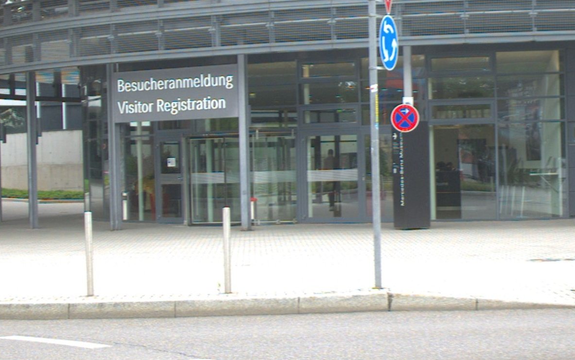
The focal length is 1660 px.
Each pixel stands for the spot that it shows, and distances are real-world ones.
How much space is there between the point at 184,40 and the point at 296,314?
838 inches

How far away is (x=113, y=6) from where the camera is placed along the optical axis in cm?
3845

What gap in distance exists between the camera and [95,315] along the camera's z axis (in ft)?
55.7

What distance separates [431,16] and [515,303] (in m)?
19.0

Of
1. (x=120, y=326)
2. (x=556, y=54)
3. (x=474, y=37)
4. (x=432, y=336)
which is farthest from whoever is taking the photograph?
(x=556, y=54)

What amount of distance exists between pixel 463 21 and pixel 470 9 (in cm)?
43

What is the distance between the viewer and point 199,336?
49.6 ft

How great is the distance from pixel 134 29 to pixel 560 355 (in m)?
26.2

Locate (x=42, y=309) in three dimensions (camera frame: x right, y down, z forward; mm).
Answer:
(-2519, 1328, 17135)

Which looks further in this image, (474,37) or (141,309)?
(474,37)

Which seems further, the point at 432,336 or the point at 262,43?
the point at 262,43

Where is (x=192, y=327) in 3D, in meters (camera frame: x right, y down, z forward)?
(-0.92, 1.41, 16.03)

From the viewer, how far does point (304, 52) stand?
40.2 meters

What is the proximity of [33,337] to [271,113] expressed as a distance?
1104 inches

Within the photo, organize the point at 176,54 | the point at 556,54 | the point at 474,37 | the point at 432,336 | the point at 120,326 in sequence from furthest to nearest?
the point at 556,54 > the point at 176,54 > the point at 474,37 > the point at 120,326 > the point at 432,336

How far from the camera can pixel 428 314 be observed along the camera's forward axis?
654 inches

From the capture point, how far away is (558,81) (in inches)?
1594

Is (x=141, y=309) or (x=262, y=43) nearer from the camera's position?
(x=141, y=309)

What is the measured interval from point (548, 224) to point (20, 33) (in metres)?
14.1

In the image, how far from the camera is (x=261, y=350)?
548 inches

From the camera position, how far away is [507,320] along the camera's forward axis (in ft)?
52.7

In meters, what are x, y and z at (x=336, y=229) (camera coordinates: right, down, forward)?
(1.06, 1.07, 36.26)

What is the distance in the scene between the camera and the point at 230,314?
55.0 ft
